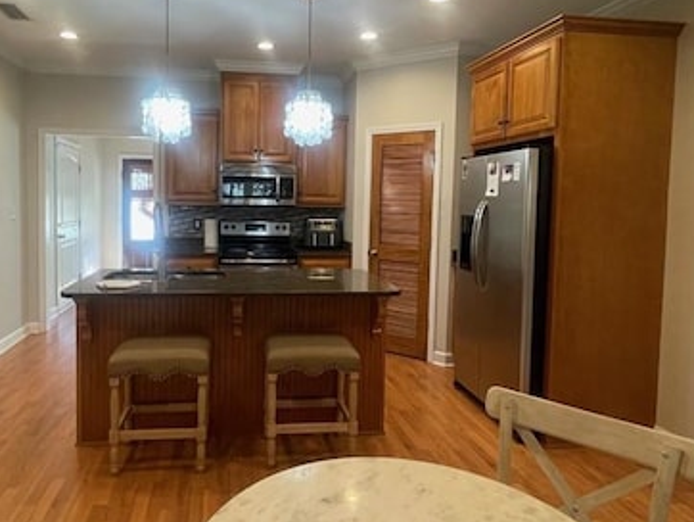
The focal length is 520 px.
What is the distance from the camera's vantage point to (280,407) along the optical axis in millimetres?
3036

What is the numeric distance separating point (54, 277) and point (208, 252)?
182cm

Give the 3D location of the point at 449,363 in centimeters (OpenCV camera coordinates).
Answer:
(81, 83, 453)

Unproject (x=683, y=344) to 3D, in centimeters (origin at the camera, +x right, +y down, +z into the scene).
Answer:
(176, 43, 305)

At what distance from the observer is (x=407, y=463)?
1.42m

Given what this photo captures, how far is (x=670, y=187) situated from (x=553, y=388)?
128cm

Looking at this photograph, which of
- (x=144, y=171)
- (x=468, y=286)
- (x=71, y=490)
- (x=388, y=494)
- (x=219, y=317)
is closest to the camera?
(x=388, y=494)

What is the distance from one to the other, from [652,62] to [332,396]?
2580mm

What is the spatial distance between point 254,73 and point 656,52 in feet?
10.4

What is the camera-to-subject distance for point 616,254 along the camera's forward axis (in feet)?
10.1

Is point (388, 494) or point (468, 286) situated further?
point (468, 286)

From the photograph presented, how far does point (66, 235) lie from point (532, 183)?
5.39 metres

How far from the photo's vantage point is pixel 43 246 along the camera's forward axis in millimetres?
4834

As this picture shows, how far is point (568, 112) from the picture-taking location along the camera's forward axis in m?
2.92

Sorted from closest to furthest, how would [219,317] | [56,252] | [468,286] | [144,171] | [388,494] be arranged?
1. [388,494]
2. [219,317]
3. [468,286]
4. [56,252]
5. [144,171]

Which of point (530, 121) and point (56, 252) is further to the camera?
point (56, 252)

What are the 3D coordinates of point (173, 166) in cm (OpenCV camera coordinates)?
(-171, -93, 489)

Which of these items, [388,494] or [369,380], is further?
[369,380]

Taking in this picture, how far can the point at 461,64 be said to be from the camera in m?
4.25

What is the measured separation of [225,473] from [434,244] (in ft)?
8.23

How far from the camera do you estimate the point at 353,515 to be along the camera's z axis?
3.84ft

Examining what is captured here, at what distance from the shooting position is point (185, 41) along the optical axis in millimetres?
3984

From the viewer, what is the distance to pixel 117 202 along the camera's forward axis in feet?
26.2
